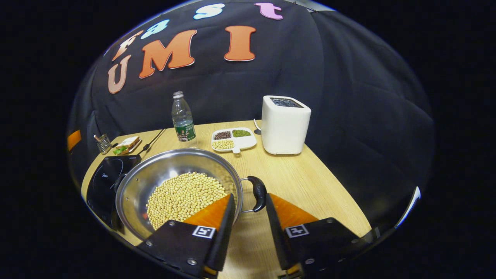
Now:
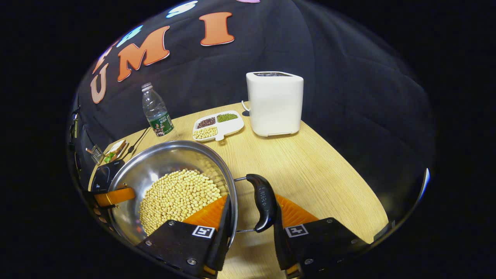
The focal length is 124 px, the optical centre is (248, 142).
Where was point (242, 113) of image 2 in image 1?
[254, 131]
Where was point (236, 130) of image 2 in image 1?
[250, 146]
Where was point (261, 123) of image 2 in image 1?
[272, 143]
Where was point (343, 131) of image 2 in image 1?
[340, 153]
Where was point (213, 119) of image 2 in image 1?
[228, 133]
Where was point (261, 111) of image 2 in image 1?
[273, 133]
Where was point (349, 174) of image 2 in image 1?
[337, 189]
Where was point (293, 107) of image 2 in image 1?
[299, 132]
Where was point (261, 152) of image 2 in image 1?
[269, 166]
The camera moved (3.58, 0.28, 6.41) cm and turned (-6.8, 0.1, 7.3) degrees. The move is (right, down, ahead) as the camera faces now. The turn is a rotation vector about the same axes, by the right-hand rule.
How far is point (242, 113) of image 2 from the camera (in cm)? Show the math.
Match in image 1: (254, 131)
Lens distortion: too large to triangulate
Estimated depth ≈ 43.9 cm
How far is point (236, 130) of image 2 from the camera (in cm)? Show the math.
Match in image 1: (250, 146)
Lens distortion: small
With the camera's turn undone = (250, 146) rotated by (6.8, -0.1, -7.3) degrees = (249, 131)
Disparity in x = 249 - 236 = 13 px
Pixels from centre = 249 - 248 = 1 px
Depth = (focal length · move right - pixels from centre · move ahead) / disparity = (124 · 3.58 - 1 · 6.41) / 13 = (443.92 - 6.41) / 13 = 437.51 / 13 = 33.7 cm
